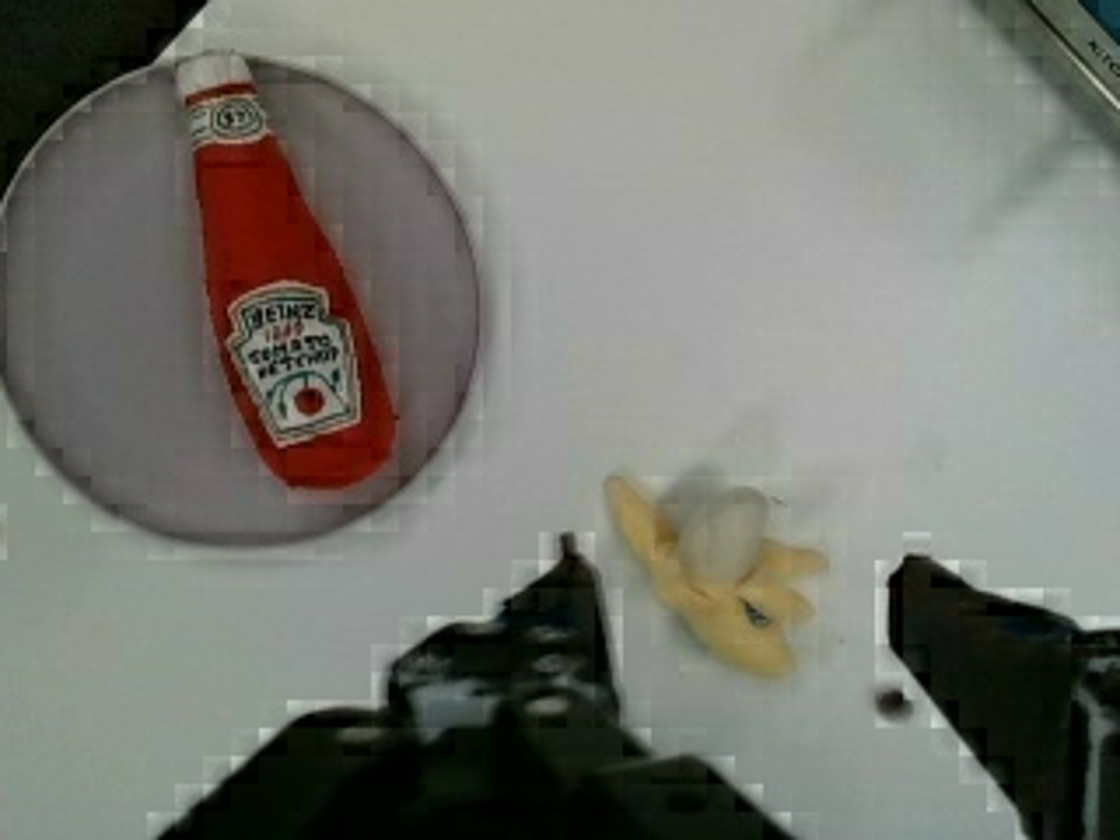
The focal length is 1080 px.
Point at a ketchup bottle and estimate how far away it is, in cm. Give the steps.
Pixel: (299, 358)
Edge pixels: (187, 61), (346, 483)
Size in pixels = √((346 − 187)² + (483 − 61)²) = 451 px
Physical size ≈ 21.5 cm
Distance from the camera = focal length × physical size ÷ size in pixels = 1080 × 21.5 ÷ 451 = 51.5 cm
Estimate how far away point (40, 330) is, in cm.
52.5
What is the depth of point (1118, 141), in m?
0.562
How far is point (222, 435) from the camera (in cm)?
53.1
